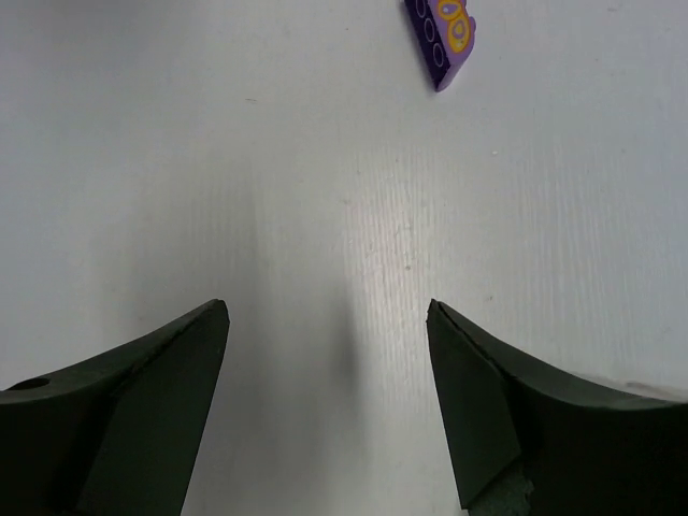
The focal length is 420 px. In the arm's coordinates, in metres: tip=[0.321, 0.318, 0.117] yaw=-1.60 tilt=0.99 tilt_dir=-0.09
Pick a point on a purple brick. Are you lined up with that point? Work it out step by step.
Purple brick: pixel (443, 24)
Where the gripper would land if lowered straight down: (318, 308)
Error right in the picture: about 0.065 m
Error up in the picture: about 0.157 m
Picture right, in the arm's axes = (cos(yaw), sin(yaw)) = (cos(-1.60), sin(-1.60)) = (-0.029, -1.000)
Picture up, in the arm's axes = (-sin(yaw), cos(yaw)) = (1.000, -0.029)
Move = error right * picture right + error up * picture up = 0.065 * (-0.029, -1.000) + 0.157 * (1.000, -0.029) = (0.155, -0.070) m
Goal = tip + move = (0.321, 0.318) + (0.155, -0.070) = (0.476, 0.248) m
Distance to move = sqrt(0.155^2 + (-0.070)^2) = 0.170 m
Lined up (within 0.02 m)? 0.170 >= 0.02, so no
